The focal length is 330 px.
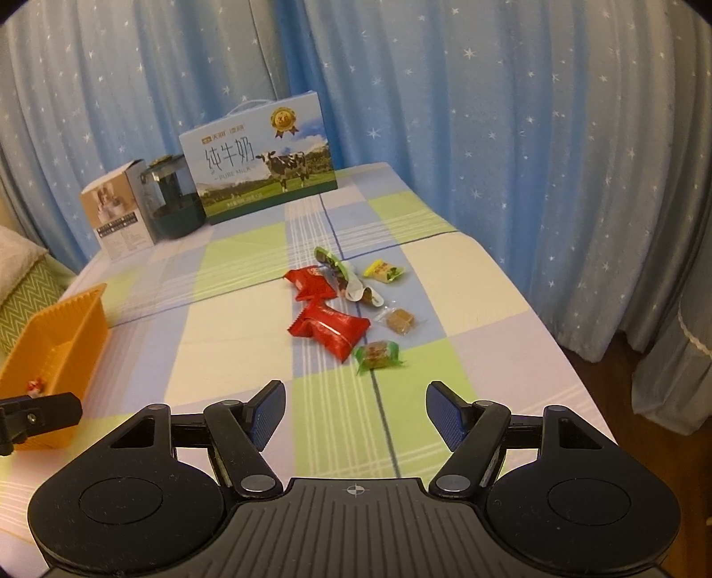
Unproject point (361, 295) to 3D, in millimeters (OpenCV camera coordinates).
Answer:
(5, -13, 333)

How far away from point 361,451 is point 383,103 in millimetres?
741

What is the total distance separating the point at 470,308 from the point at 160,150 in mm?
953

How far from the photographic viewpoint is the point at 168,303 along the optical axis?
43.1 cm

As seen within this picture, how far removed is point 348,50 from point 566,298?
1026mm

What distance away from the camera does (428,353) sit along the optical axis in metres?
0.293

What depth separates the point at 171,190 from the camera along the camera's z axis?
1.893 ft

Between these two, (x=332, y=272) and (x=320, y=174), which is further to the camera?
(x=320, y=174)

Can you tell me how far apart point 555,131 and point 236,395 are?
3.063ft

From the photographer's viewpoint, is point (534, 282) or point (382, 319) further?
point (534, 282)

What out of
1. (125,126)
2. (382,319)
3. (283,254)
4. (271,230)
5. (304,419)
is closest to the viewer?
(304,419)

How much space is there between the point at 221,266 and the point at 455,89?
0.640 m

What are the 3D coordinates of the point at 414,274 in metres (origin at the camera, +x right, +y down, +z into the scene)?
(0.068, -0.038, 0.381)

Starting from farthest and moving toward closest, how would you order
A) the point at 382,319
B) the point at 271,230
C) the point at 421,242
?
1. the point at 271,230
2. the point at 421,242
3. the point at 382,319

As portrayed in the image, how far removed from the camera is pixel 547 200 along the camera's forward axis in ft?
2.724

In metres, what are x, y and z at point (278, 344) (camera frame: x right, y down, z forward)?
(-0.079, 0.038, 0.335)

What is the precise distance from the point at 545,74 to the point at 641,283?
80.6 centimetres

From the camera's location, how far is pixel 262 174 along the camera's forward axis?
58.3 cm

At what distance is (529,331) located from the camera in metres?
0.286

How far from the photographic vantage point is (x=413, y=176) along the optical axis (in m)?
0.785

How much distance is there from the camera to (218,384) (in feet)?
1.002

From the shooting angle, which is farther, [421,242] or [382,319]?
[421,242]

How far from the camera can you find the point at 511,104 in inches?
24.36
